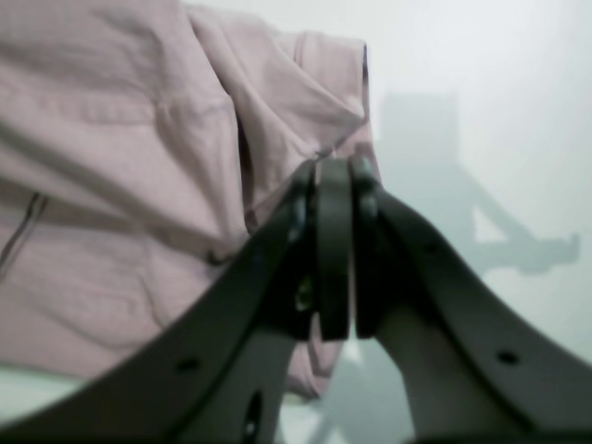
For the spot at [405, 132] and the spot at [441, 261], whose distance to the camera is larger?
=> spot at [405, 132]
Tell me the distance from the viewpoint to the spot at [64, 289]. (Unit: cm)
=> 20.9
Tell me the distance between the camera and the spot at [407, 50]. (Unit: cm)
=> 22.0
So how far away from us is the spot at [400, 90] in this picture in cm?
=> 22.0
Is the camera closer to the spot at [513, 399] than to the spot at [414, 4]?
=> yep
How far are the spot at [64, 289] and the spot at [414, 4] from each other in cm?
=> 22.5
